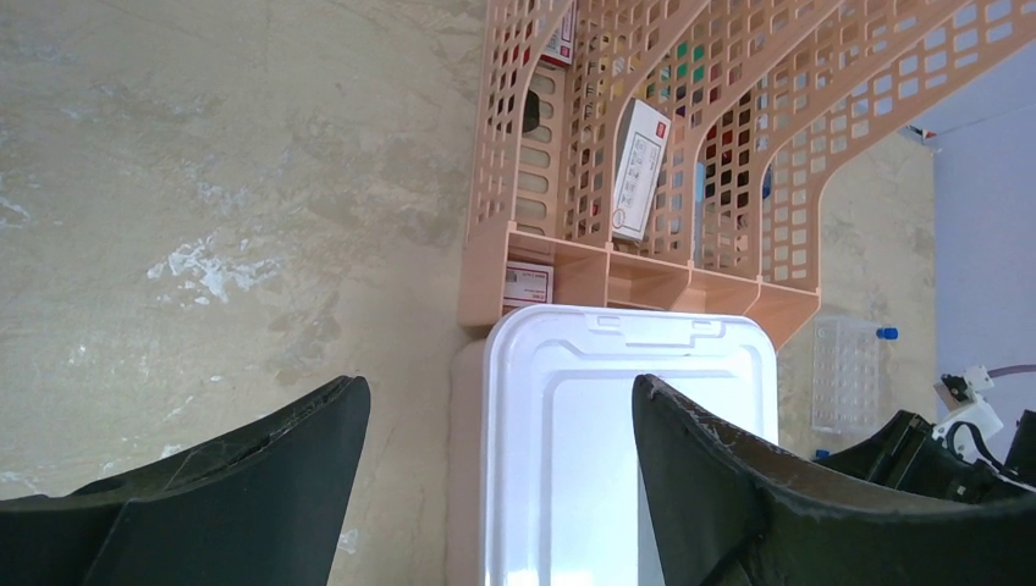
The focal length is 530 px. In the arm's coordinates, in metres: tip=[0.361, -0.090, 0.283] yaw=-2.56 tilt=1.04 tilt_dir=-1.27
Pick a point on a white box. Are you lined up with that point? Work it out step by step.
White box: at (645, 125)
Where the gripper would land if lowered straight down: (354, 378)
Gap right in the image: about 0.215 m
Gap up in the image: about 0.214 m
Image right, in the arm's axes = (cos(yaw), sin(yaw)) = (cos(-2.56), sin(-2.56)) = (-0.836, -0.549)
Image up, in the arm's axes = (-sin(yaw), cos(yaw)) = (0.549, -0.836)
Move = gap right * image right + gap up * image up = 0.215 * (-0.836, -0.549) + 0.214 * (0.549, -0.836) = (-0.062, -0.297) m
Goal = tip + move = (0.361, -0.090) + (-0.062, -0.297) = (0.299, -0.387) m
Length of the move = sqrt((-0.062)^2 + (-0.297)^2) = 0.303 m
Lined up (within 0.02 m)? 0.303 >= 0.02, so no
